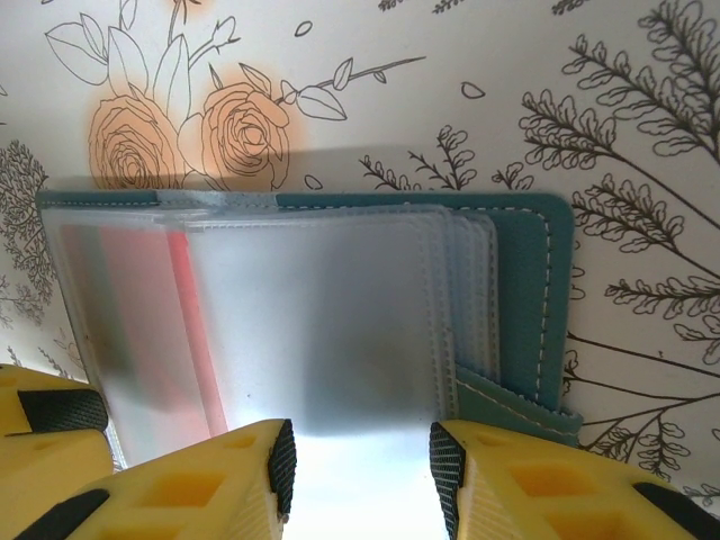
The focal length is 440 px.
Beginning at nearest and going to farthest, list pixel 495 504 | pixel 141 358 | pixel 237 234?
1. pixel 495 504
2. pixel 237 234
3. pixel 141 358

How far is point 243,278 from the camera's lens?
9.6 centimetres

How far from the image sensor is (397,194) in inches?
3.39

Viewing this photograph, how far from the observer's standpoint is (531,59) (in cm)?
6.9

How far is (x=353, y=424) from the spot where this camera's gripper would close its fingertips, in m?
0.005

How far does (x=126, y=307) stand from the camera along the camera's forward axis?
121 millimetres

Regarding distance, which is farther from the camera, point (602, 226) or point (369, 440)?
point (369, 440)

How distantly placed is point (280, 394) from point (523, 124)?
0.076 meters

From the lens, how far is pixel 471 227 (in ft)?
0.245

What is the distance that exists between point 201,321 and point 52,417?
2.90 inches

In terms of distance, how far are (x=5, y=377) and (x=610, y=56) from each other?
0.588 ft

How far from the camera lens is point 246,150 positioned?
0.101 m

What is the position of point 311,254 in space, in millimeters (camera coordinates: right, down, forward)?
(-10, -3, 86)

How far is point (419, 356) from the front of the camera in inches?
3.31

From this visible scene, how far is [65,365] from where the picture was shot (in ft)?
0.579

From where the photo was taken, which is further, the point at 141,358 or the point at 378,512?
the point at 141,358

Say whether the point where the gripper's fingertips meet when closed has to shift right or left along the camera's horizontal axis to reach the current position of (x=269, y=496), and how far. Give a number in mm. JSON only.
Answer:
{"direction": "left", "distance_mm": 17}

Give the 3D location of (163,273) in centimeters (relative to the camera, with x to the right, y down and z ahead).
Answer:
(-4.9, 0.1, 10.8)

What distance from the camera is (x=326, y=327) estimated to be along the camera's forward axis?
0.296 feet

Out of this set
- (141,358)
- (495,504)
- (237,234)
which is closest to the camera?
(495,504)

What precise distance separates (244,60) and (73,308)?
9.7cm

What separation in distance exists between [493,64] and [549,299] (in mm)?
41

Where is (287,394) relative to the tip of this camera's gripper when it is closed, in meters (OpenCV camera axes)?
(-0.019, -0.007, 0.008)

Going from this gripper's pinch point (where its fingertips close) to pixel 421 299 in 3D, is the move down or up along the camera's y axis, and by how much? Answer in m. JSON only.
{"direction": "up", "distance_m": 0.030}

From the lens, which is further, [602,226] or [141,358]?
[141,358]

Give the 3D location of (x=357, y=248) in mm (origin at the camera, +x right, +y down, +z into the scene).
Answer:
(-1, -4, 82)

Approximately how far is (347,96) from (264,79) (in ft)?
0.067
